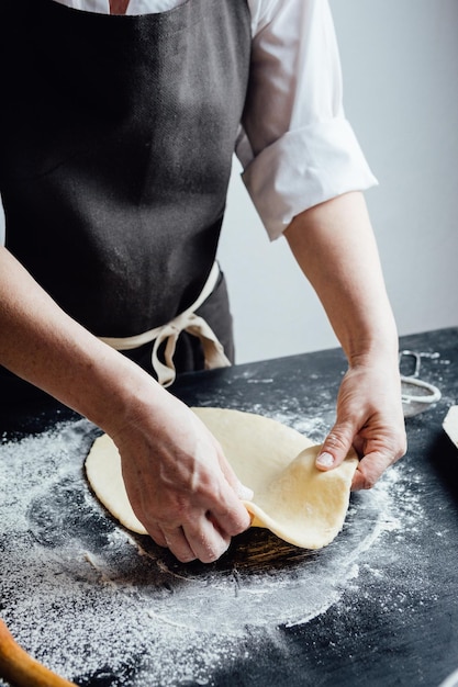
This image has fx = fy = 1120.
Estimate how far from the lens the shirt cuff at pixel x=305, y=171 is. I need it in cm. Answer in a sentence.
Along the camera's viewing axis, the shirt cuff at pixel x=305, y=171 is 120 centimetres out.

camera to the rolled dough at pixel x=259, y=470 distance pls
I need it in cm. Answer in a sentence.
The rolled dough at pixel x=259, y=470 appears at a camera distance of 112 centimetres.

